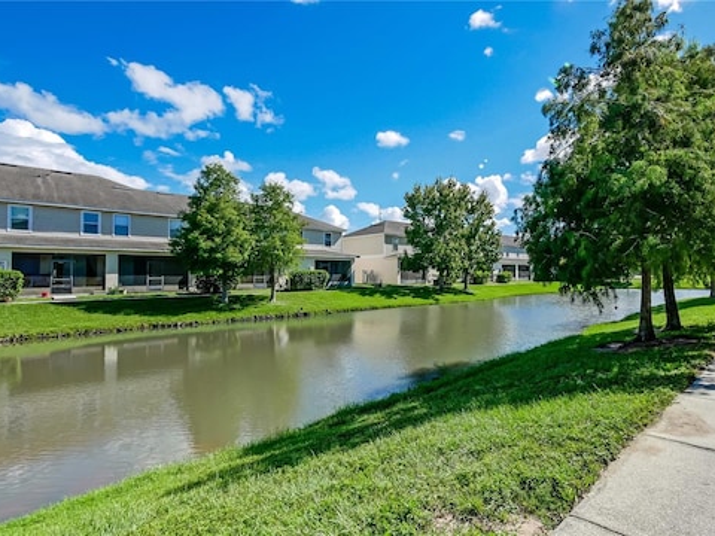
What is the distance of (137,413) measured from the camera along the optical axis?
980 centimetres

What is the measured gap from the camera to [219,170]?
25461 mm

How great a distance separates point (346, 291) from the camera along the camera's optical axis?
110ft

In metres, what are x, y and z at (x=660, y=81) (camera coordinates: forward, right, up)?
(8.09, 5.77, 3.56)

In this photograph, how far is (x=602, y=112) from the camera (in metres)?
8.34

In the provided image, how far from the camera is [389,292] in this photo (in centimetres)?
3525

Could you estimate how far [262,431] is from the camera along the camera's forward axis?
8456 mm

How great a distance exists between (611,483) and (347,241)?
46.7 m

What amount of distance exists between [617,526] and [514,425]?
1853 mm

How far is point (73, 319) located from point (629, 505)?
21662mm

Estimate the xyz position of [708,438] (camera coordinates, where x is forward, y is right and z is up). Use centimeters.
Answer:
(408, 340, -166)

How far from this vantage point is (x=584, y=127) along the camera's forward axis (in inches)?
318

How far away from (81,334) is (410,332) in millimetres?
13158

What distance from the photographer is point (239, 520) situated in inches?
140

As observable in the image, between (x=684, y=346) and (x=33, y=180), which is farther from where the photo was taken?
(x=33, y=180)

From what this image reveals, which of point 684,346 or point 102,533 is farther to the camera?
point 684,346

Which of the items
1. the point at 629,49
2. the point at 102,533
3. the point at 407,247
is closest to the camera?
the point at 102,533

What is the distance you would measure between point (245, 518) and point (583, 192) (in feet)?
26.2

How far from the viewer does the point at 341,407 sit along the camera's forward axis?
9370 millimetres

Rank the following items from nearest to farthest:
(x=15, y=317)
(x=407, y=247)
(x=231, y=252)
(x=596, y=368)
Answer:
(x=596, y=368)
(x=15, y=317)
(x=231, y=252)
(x=407, y=247)

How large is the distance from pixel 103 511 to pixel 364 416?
3.95 m

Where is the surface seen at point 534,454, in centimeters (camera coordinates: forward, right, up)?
(382, 155, -164)

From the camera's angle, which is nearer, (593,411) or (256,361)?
(593,411)
